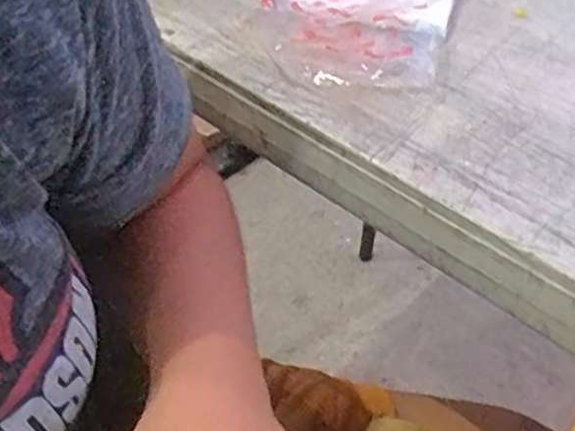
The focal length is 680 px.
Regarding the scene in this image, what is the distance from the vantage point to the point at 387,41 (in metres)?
0.421

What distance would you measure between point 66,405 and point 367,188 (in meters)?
0.200

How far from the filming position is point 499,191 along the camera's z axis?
0.364 m

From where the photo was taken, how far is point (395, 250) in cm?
126.1

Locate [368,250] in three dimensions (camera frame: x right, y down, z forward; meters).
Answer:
(0.153, 0.065, 1.283)

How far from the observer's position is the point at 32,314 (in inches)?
9.82

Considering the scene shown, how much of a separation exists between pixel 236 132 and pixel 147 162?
0.148 meters

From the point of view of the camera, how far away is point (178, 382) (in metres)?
0.253

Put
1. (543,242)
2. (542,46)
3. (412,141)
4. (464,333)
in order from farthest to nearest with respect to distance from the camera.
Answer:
(464,333) → (542,46) → (412,141) → (543,242)

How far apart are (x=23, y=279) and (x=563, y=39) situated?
38.9 cm

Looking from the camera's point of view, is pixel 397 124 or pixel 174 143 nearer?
pixel 174 143

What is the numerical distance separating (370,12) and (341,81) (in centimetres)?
6.1

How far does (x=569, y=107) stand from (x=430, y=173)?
0.357 feet

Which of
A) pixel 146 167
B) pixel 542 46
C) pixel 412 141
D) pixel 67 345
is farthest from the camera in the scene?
pixel 542 46

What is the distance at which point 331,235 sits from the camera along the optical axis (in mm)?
1310

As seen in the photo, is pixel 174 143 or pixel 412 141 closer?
pixel 174 143

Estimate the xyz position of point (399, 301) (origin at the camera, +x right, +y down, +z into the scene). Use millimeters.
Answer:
(202, 154, 1218)

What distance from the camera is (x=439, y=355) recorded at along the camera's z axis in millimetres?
1170

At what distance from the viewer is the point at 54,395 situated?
0.857 ft

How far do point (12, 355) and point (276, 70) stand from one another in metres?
0.257

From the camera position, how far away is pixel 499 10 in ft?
1.616

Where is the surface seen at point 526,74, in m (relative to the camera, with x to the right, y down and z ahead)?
(0.156, -0.092, 0.436)

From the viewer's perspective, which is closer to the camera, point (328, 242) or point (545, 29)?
point (545, 29)
